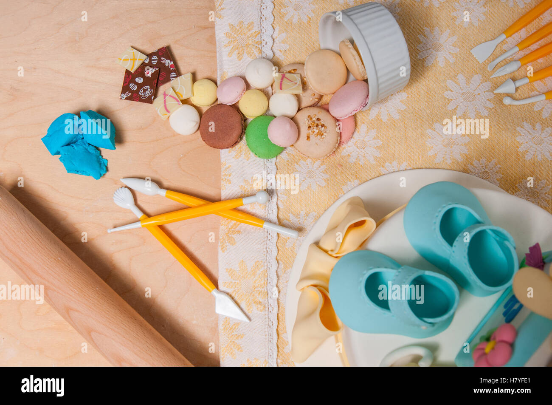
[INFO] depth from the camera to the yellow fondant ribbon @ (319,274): 37.6 cm
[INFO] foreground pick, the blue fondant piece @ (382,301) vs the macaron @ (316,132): the blue fondant piece
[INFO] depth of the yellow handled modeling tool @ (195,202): 43.1 cm
